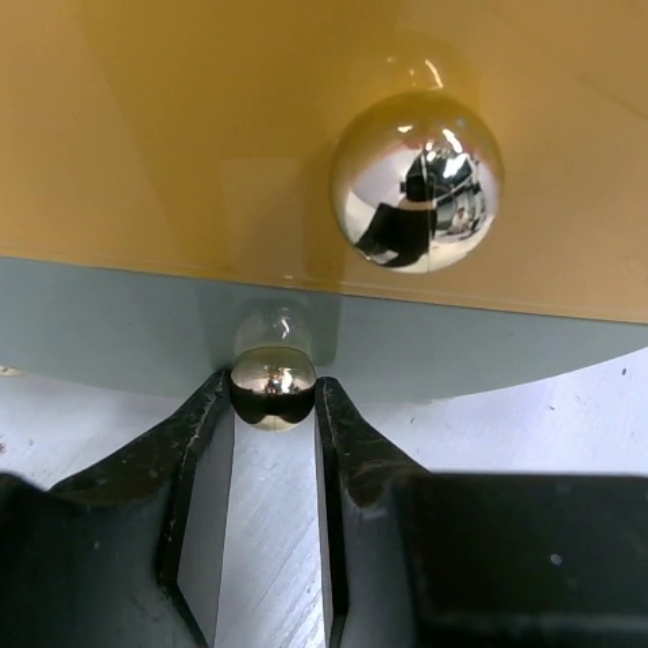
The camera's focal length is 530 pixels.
Where along the depth axis is the large shiny knob located at [417, 169], counting from the camera in inches? Answer in a sentence. I'd estimate 2.6 in.
How wide should I open the fingers to get around the large shiny knob located at [417, 169] in inches? Tell me briefly. Looks like 0.9 in.
